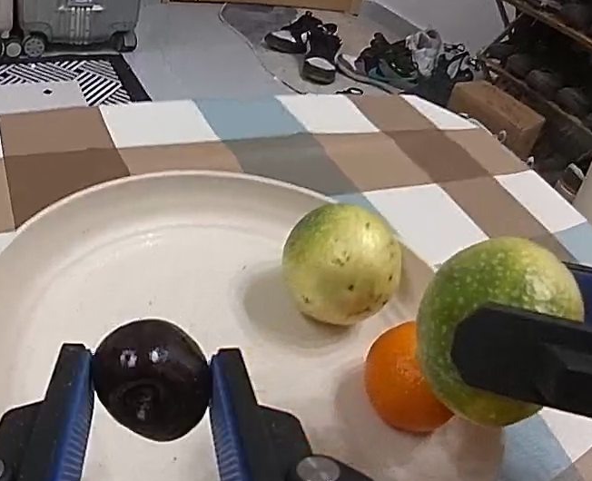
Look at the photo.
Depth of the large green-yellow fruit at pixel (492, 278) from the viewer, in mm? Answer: 136 mm.
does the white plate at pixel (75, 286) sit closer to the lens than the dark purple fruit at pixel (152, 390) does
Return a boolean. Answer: false
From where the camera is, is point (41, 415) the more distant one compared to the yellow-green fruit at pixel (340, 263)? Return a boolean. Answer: false
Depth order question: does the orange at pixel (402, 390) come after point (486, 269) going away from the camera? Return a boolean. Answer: true
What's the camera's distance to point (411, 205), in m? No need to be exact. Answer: 0.40 m or so.
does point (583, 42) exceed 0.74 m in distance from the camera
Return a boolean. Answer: true
